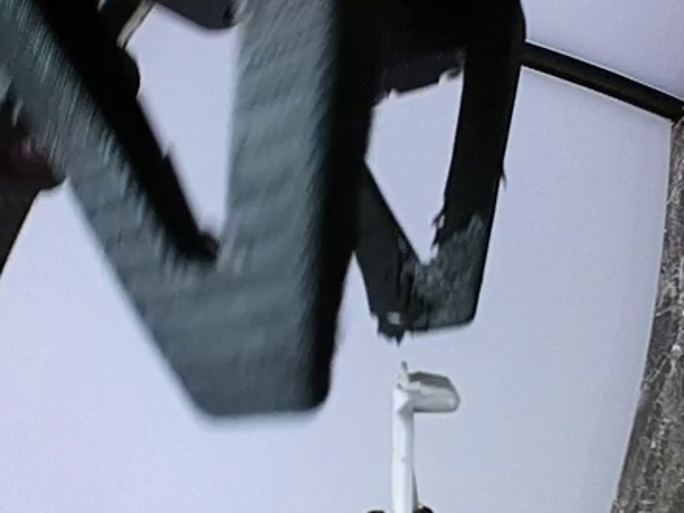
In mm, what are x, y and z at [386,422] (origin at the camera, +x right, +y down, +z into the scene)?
(54, 208, 643)

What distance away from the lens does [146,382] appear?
2.222 feet

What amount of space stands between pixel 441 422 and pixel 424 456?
48mm

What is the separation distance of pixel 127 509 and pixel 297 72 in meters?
0.74

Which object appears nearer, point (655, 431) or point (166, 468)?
point (655, 431)

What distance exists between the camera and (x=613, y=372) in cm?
63.4

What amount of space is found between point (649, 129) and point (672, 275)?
0.943 feet

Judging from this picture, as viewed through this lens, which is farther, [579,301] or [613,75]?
[613,75]

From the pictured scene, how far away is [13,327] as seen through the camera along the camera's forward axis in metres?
0.71

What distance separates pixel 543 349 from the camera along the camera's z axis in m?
0.66

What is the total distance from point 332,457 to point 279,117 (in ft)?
2.13

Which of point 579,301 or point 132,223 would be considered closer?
point 132,223

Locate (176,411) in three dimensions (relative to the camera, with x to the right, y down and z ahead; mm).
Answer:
(-221, 204, 663)

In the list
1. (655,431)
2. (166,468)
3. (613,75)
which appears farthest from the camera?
(613,75)

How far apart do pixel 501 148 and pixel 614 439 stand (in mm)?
650

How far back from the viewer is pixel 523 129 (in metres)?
0.76

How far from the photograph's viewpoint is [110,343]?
0.70 metres

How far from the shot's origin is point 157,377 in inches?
26.69

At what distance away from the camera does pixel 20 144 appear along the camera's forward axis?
0.12 meters

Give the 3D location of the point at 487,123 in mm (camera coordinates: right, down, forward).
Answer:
(30, -28, 106)

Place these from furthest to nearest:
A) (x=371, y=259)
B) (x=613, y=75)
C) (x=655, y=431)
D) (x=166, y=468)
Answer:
(x=613, y=75) → (x=166, y=468) → (x=655, y=431) → (x=371, y=259)

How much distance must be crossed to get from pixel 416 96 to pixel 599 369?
48.4 centimetres

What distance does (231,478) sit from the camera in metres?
0.63
